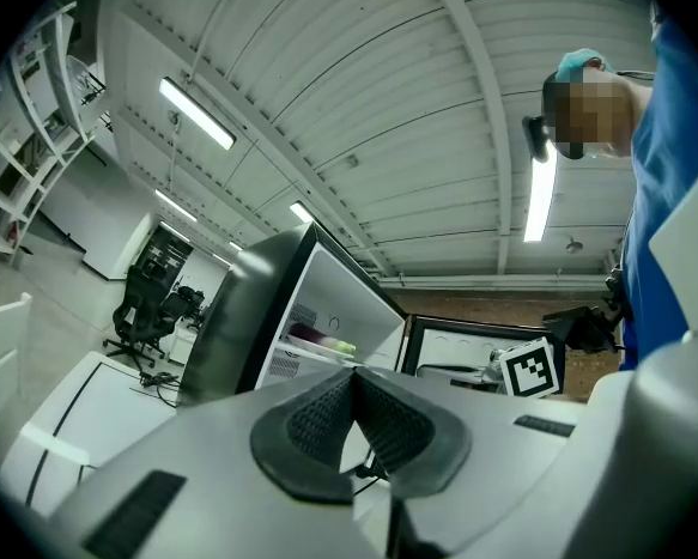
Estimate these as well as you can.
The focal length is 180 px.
Q1. Judge whether pixel column 268, row 183 lies more than 400 cm away from the camera.
Options: Yes | No
A1. No

Q2. How far is pixel column 323, row 359 from me, looking through this camera?
Options: 63 cm | 32 cm
A2. 32 cm

Q3. Going by depth from the camera, is the eggplant at column 317, row 334 the nearer one relative to the fridge at column 244, row 314?
Options: No | Yes
A3. No

Q4. Is pixel column 420, row 200 nearer to the camera than pixel column 261, row 302, or the other way round?
Options: pixel column 420, row 200 | pixel column 261, row 302
A4. pixel column 261, row 302

Q5. What's the depth of pixel column 475, row 257 in this frame?
Options: 172 cm | 243 cm
A5. 243 cm

